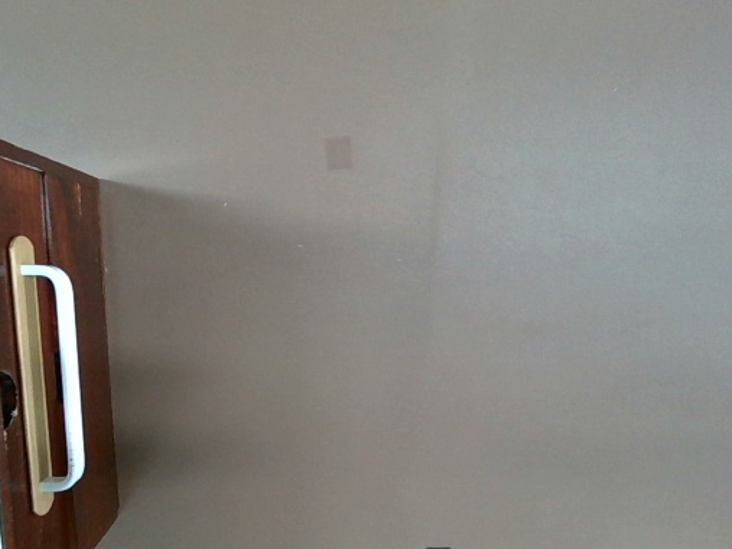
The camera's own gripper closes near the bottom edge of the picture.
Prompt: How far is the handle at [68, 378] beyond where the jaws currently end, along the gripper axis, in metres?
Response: 0.262

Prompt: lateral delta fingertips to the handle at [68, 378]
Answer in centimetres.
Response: left: 16.0

